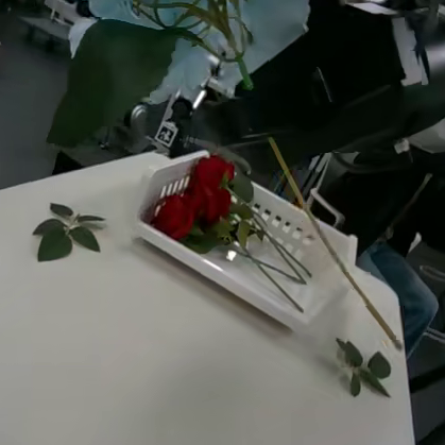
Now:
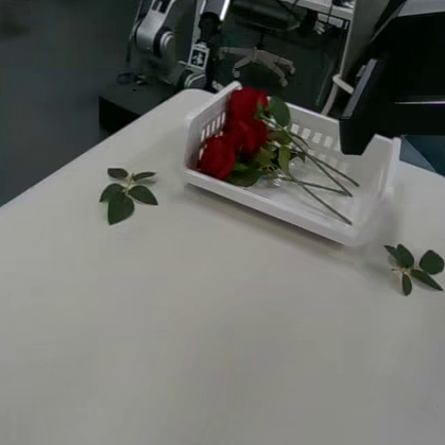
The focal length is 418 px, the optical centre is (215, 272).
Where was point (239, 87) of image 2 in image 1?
[207, 156]
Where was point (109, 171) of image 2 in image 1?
[52, 206]
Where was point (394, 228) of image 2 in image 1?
[344, 326]
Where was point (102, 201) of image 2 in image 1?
[36, 234]
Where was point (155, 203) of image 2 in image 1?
[97, 249]
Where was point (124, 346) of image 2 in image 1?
[20, 409]
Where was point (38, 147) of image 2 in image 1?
out of view
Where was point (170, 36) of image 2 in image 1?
[142, 110]
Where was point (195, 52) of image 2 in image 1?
[164, 129]
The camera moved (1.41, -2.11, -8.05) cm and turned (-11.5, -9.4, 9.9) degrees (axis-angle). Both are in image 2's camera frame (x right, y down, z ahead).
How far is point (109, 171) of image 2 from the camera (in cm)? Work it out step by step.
In image 1: (52, 206)
Lens distortion: small
Without the rotation = (52, 206) rotated by (11.5, 9.4, -9.9) degrees = (105, 146)
Parallax in y = 146 - 171 = -25 px
Pixels from centre = 146 - 272 = -126 px
Depth = (focal length * move down - pixels from centre * move ahead) / parallax = (418 * (-2.11) - (-126) * (-8.05)) / (-25) = (-881.98 - 1014.3) / (-25) = -1896.28 / (-25) = 75.9 cm
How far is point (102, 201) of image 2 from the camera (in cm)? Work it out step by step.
In image 1: (36, 234)
Lens distortion: small
Without the rotation = (36, 234) rotated by (11.5, 9.4, -9.9) degrees = (97, 177)
Parallax in y = 177 - 201 = -24 px
Pixels from centre = 177 - 272 = -95 px
Depth = (focal length * move down - pixels from centre * move ahead) / parallax = (418 * (-2.11) - (-95) * (-8.05)) / (-24) = (-881.98 - 764.75) / (-24) = -1646.73 / (-24) = 68.6 cm
